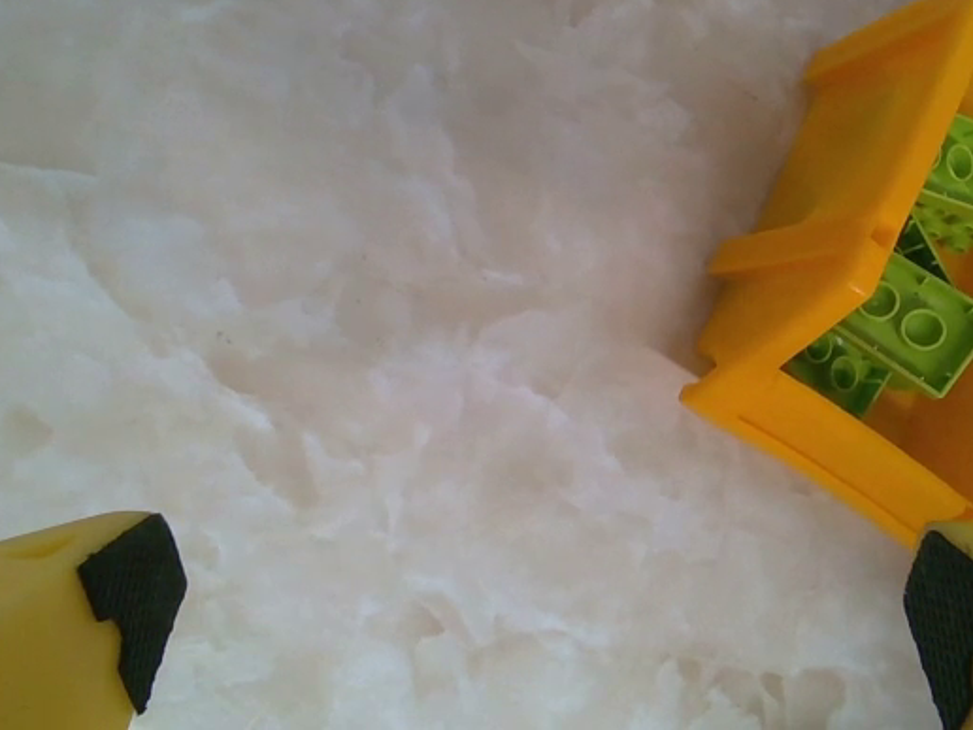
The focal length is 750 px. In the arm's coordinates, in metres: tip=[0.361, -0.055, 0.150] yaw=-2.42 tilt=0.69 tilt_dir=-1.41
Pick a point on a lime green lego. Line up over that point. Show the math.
Lime green lego: pixel (830, 366)
Spot straight below the gripper: (350, 448)
Error right in the image ≈ 0.167 m
Error up in the image ≈ 0.025 m
Image right, in the arm's axes = (cos(yaw), sin(yaw)) = (cos(-2.42), sin(-2.42)) = (-0.751, -0.661)
Image up, in the arm's axes = (-sin(yaw), cos(yaw)) = (0.661, -0.751)
Move = error right · image right + error up · image up = 0.167 · (-0.751, -0.661) + 0.025 · (0.661, -0.751) = (-0.109, -0.129) m
Target = tip + move = (0.361, -0.055) + (-0.109, -0.129) = (0.252, -0.184) m
Distance to move = √((-0.109)² + (-0.129)²) = 0.169 m
Already lined up (within 0.02 m)? 0.169 ≥ 0.02, so no
